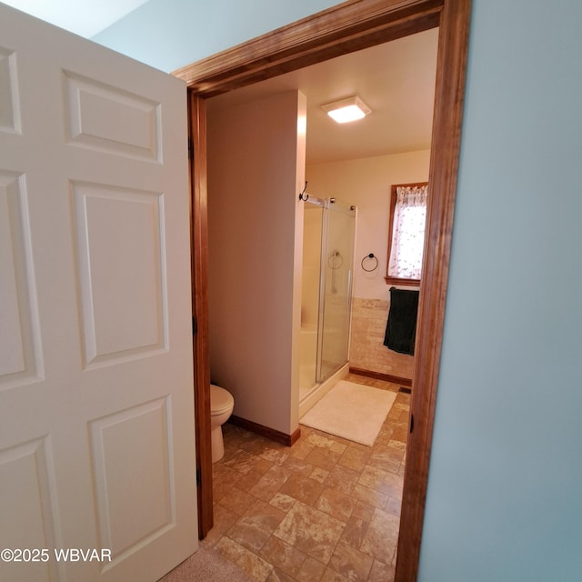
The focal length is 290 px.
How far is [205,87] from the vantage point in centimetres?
126

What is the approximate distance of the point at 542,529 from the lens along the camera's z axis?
771 mm

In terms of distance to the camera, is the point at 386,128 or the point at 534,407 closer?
the point at 534,407

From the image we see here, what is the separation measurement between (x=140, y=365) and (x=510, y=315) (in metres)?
1.24

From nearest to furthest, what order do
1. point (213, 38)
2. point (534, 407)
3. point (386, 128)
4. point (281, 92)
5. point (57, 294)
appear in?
point (534, 407), point (57, 294), point (213, 38), point (281, 92), point (386, 128)

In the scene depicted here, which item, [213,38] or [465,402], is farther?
[213,38]

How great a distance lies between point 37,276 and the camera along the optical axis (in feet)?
2.91

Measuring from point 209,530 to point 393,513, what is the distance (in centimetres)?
103

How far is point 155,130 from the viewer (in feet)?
3.68

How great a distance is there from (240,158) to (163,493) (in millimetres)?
2150

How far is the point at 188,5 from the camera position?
49.4 inches

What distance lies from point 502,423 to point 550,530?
0.92 feet

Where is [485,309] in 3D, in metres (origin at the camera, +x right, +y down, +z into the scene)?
(0.53, 0.05, 0.80)

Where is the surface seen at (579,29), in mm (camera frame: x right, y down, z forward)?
(639, -578, 651)

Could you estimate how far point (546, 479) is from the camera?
0.76 m

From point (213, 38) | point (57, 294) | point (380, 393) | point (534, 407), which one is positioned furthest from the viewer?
point (380, 393)

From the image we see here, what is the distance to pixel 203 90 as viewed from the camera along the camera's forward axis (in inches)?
50.2

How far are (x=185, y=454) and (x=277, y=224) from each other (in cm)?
152

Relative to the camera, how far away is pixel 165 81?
3.74ft

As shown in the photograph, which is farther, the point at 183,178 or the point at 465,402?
the point at 183,178

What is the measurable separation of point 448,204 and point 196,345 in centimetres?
119

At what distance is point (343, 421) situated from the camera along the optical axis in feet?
8.57

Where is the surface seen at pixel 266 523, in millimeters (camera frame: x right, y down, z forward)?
(-132, 1271, 1609)
